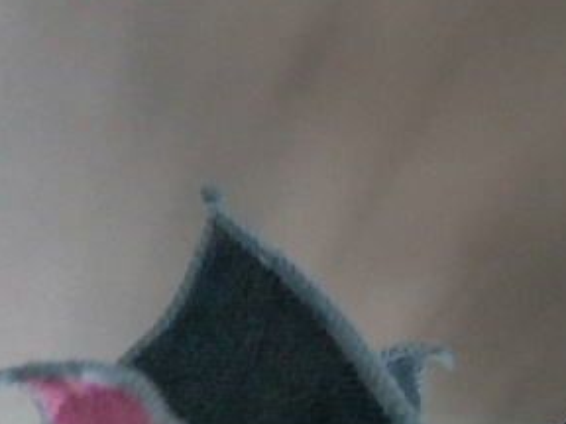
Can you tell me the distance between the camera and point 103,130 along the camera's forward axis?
1.741 ft

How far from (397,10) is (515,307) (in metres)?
0.38

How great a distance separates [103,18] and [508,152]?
33.3 centimetres

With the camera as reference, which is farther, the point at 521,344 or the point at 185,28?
the point at 521,344

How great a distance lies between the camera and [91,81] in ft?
1.65

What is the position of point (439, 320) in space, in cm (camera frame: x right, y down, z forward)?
(15.6, 10.9, 75.6)

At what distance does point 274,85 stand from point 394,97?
9.1cm

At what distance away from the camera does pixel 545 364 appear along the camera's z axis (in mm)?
851

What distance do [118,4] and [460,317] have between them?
1.520 feet

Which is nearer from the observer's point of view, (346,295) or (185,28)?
(185,28)

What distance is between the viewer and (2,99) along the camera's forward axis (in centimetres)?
50.0

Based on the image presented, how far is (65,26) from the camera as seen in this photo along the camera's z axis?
1.553ft

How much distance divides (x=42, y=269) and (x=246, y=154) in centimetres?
19.5

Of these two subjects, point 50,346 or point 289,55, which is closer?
point 289,55

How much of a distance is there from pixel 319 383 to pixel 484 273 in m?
0.58

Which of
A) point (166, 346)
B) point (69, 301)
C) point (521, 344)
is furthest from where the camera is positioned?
point (521, 344)

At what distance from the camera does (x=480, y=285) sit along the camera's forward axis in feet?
2.39

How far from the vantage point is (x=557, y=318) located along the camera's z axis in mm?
792

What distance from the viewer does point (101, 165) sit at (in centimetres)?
55.2

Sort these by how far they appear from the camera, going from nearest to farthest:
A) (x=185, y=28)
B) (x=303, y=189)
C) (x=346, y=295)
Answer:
(x=185, y=28), (x=303, y=189), (x=346, y=295)

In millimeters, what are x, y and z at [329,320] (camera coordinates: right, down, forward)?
(10, 24, 170)

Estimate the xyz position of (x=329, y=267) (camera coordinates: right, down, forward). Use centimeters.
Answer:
(4.1, 5.0, 67.2)

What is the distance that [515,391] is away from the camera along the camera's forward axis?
2.892ft
